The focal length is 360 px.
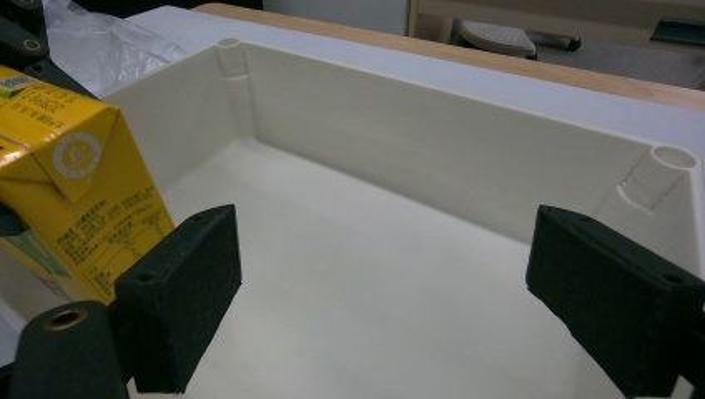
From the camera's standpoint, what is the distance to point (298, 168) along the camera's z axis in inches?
10.97

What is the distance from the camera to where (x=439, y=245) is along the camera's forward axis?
224 mm

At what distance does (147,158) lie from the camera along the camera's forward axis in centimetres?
24.1

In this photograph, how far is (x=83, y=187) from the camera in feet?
0.375

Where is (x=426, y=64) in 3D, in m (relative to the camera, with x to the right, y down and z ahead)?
(0.085, -0.154, 0.405)

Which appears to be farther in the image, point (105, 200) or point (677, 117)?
point (677, 117)

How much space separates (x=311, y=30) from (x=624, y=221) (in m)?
0.464

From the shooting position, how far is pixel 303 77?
0.816ft

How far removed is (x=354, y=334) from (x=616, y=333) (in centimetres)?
13.1

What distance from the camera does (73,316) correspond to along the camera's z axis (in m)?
0.061

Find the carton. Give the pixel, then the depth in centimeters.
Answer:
[73, 206], 11.4 centimeters

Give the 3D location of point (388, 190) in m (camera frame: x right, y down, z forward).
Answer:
(0.027, -0.007, 0.259)

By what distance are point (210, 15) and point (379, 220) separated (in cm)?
48.8

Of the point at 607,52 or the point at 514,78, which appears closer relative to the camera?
the point at 514,78

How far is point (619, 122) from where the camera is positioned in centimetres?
31.5

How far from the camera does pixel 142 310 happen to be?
64 millimetres

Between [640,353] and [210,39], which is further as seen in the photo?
[210,39]

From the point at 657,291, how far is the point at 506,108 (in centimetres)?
14.8
